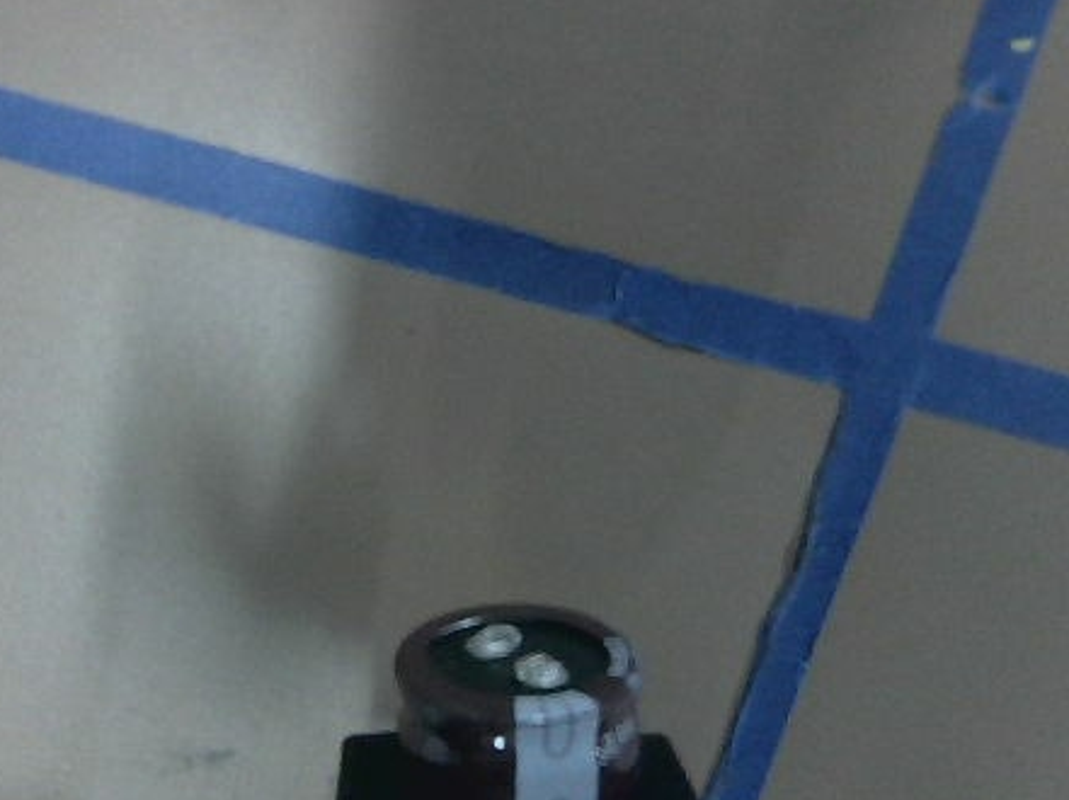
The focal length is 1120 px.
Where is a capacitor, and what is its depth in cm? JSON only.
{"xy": [519, 735], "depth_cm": 12.6}
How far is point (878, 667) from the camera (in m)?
0.179
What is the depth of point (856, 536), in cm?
17.4
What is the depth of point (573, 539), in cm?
17.5
